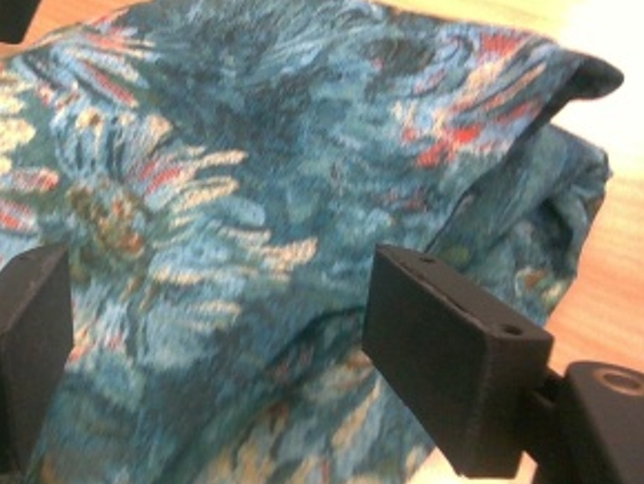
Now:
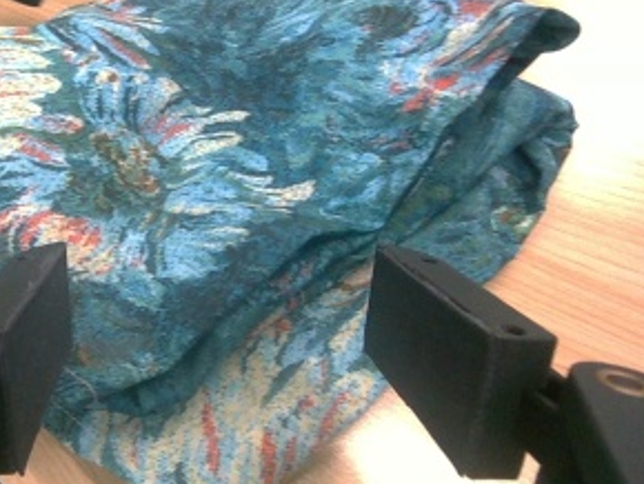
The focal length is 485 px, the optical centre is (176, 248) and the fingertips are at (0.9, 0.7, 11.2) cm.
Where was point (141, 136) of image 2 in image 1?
[125, 186]
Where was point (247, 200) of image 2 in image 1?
[241, 264]
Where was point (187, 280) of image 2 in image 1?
[171, 370]
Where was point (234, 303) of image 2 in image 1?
[223, 401]
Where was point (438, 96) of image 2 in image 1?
[458, 151]
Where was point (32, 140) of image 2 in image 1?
out of view
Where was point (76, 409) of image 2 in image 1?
out of view
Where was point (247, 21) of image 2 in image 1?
[247, 45]
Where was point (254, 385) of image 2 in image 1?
out of view
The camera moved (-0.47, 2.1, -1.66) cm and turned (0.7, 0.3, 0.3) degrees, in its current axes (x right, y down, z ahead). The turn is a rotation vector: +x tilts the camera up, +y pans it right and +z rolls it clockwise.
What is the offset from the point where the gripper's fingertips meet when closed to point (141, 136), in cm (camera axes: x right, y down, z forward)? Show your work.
In image 1: (125, 186)
Lens distortion: small
Without the rotation = (125, 186) rotated by (-0.7, -0.3, -0.3) degrees = (122, 192)
Disparity in y = 192 - 136 = 56 px
Pixels from centre = 192 - 248 = -56 px
Depth = (focal length * move down - pixels from centre * move ahead) / disparity = (485 * 2.1 - (-56) * (-1.66)) / 56 = (1018.5 - 92.96) / 56 = 925.54 / 56 = 16.5 cm
Right of the camera = (x - centre x) * depth / focal length = (141 - 176) * 16.5 / 485 = -1.2 cm
Down from the camera = (y - centre y) * depth / focal length = (136 - 248) * 16.5 / 485 = -3.8 cm
Offset = (right, down, depth) - fingertips = (-1.2, -3.8, 16.5) - (0.9, 0.7, 11.2) = (-2.1, -4.5, 5.3) cm
Would the fingertips close on that exact spot? no
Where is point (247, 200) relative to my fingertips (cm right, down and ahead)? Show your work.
In image 1: (241, 264)
Lens distortion: small
Without the rotation = (241, 264) rotated by (-0.7, -0.3, -0.3) degrees = (239, 270)
Disparity in y = 270 - 200 = 70 px
Pixels from centre = 270 - 248 = 22 px
Depth = (focal length * move down - pixels from centre * move ahead) / disparity = (485 * 2.1 - 22 * (-1.66)) / 70 = (1018.5 - (-36.52)) / 70 = 1055.02 / 70 = 15.1 cm
Right of the camera = (x - centre x) * depth / focal length = (247 - 176) * 15.1 / 485 = 2.2 cm
Down from the camera = (y - centre y) * depth / focal length = (200 - 248) * 15.1 / 485 = -1.5 cm
Offset = (right, down, depth) - fingertips = (2.2, -1.5, 15.1) - (0.9, 0.7, 11.2) = (1.3, -2.2, 3.9) cm
Would the fingertips close on that exact spot? no
